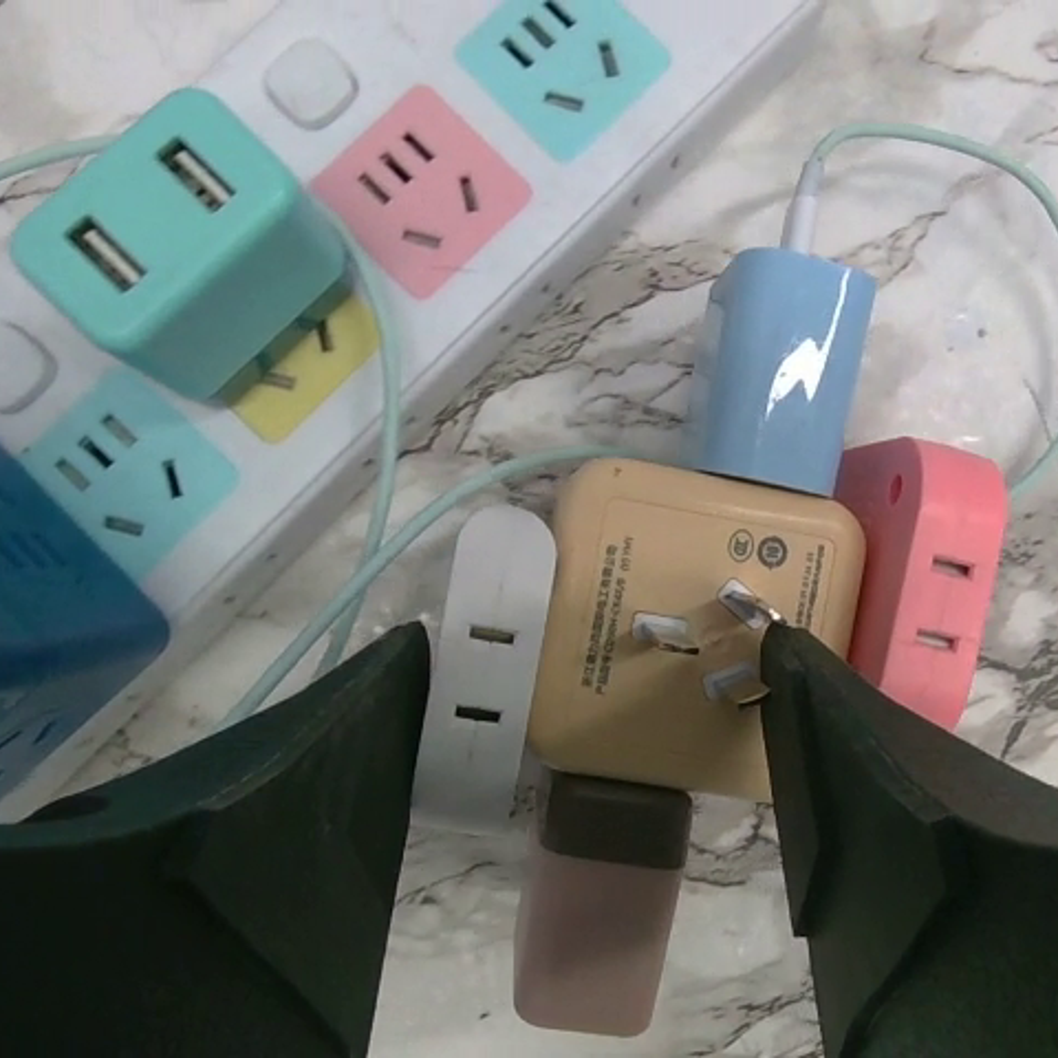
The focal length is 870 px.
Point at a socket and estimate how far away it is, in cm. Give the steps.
Location: (424, 188)
Edge pixels: (364, 130), (478, 249)
Size in pixels = √((478 - 364)² + (249 - 130)²) = 165 px
True size ≈ 3.4 cm
Depth = focal length · true size / size in pixels = 870 · 3.4 / 165 = 17.9 cm
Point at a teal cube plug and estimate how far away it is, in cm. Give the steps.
Location: (203, 243)
Edge pixels: (95, 343), (287, 168)
Size in pixels = √((287 - 95)² + (343 - 168)²) = 260 px
True size ≈ 3.9 cm
Depth = focal length · true size / size in pixels = 870 · 3.9 / 260 = 13.1 cm
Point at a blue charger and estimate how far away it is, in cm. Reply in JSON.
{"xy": [781, 395], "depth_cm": 15.4}
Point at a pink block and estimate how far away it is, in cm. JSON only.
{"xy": [924, 563], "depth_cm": 14.7}
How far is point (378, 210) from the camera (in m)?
0.178
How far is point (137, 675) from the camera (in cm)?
17.2
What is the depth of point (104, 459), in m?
0.172
